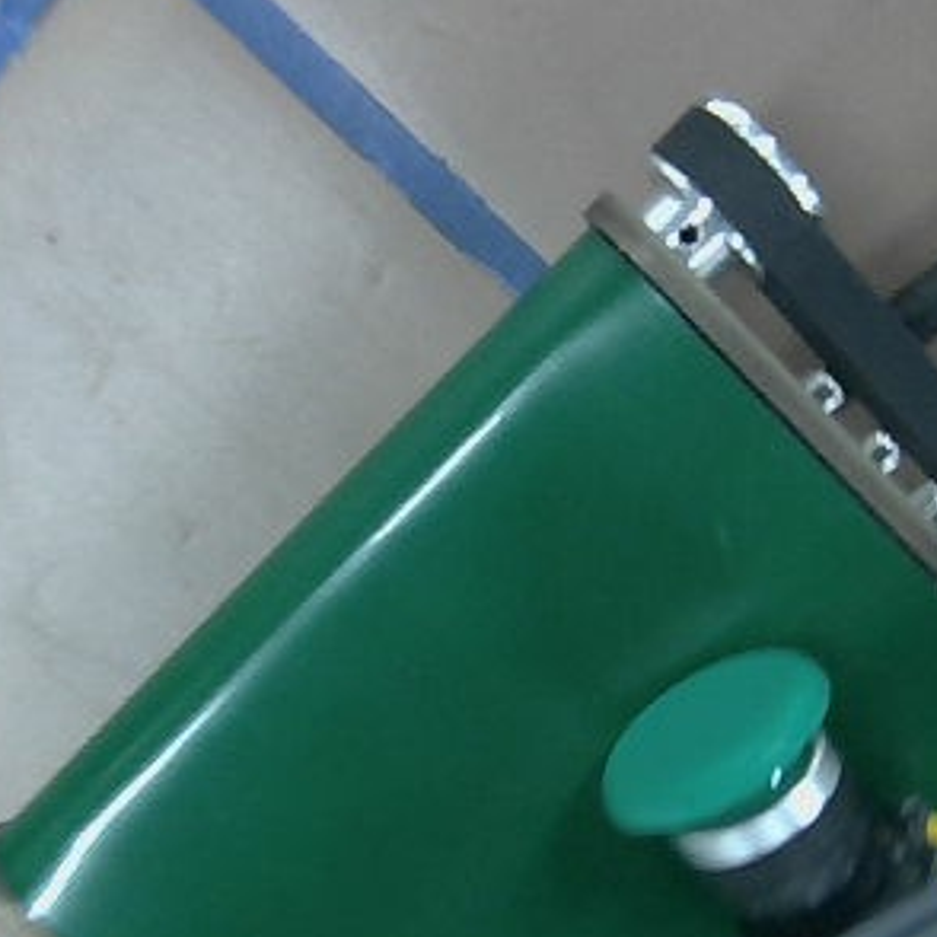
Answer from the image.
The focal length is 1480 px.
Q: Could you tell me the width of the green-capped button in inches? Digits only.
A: 1.0
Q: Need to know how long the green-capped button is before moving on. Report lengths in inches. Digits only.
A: 1.6
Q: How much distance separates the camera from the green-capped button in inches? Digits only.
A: 9.2
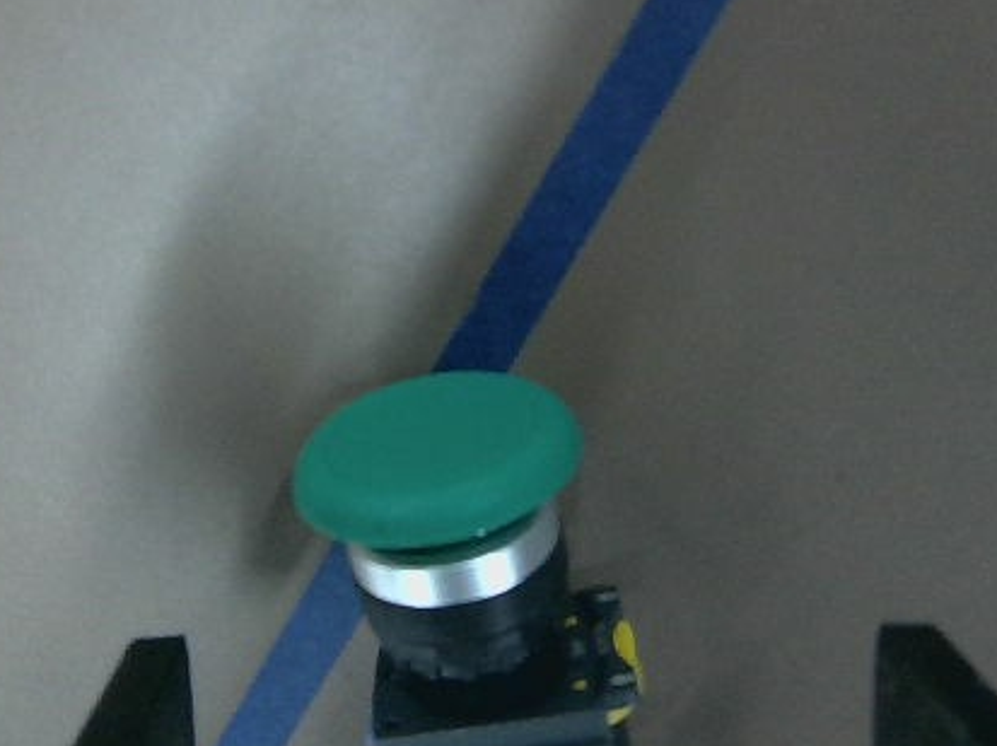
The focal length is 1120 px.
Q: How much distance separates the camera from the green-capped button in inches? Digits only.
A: 5.7
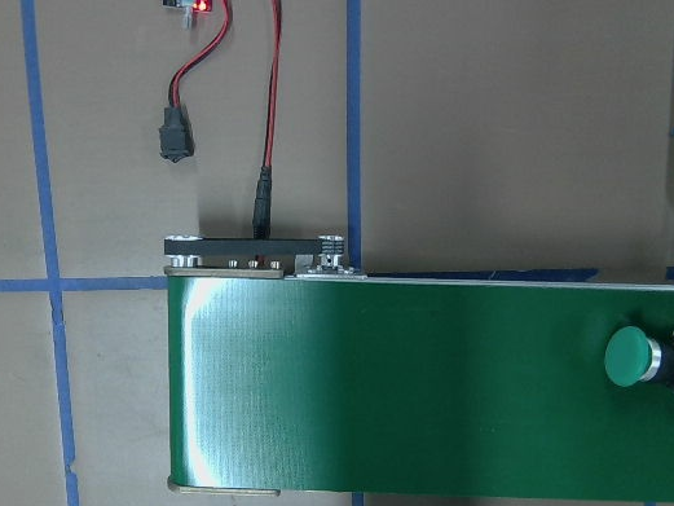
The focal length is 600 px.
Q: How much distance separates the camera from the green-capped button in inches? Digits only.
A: 15.1
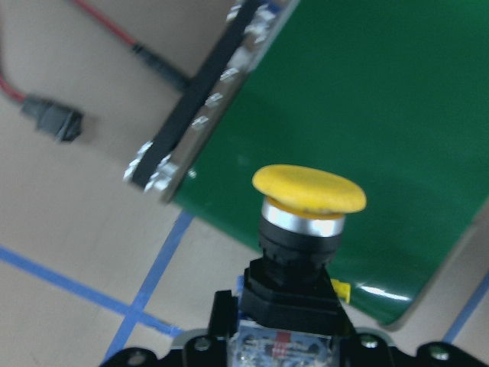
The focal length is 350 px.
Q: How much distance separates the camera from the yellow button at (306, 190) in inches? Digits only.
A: 5.0
